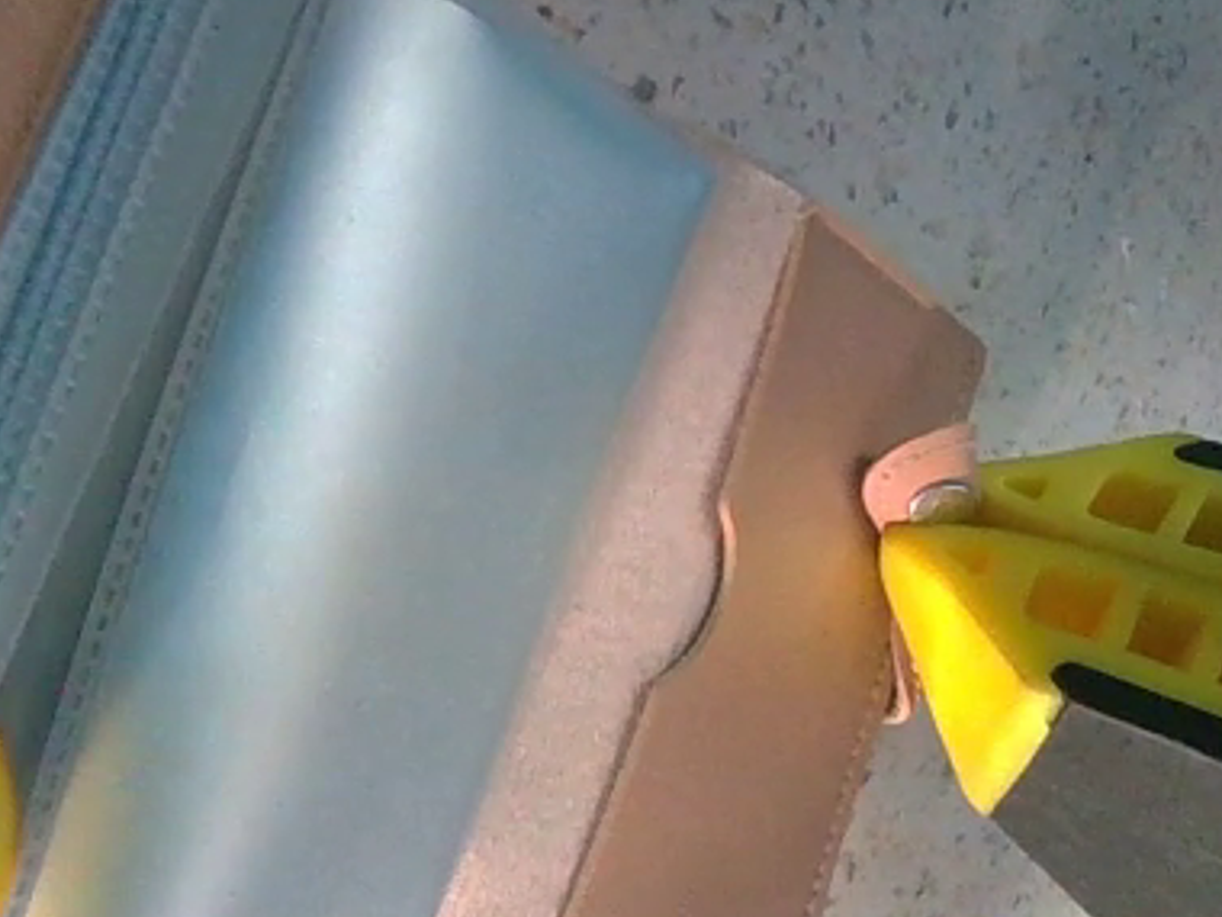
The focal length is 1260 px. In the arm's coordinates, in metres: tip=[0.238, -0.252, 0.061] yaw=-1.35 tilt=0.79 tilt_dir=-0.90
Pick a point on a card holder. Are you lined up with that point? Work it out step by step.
Card holder: pixel (525, 744)
Spot straight below the gripper: (387, 655)
Gap right in the picture: about 0.024 m
Gap up in the picture: about -0.021 m
Picture right, in the arm's axes = (cos(yaw), sin(yaw)) = (cos(-1.35), sin(-1.35)) = (0.219, -0.976)
Picture up, in the arm's axes = (-sin(yaw), cos(yaw)) = (0.976, 0.219)
Move = gap right * picture right + gap up * picture up = 0.024 * (0.219, -0.976) + (-0.021) * (0.976, 0.219) = (-0.015, -0.028) m
New position = tip + move = (0.238, -0.252) + (-0.015, -0.028) = (0.223, -0.280) m
Distance to move = sqrt((-0.015)^2 + (-0.028)^2) = 0.032 m
Lined up (within 0.02 m)? 0.032 >= 0.02, so no
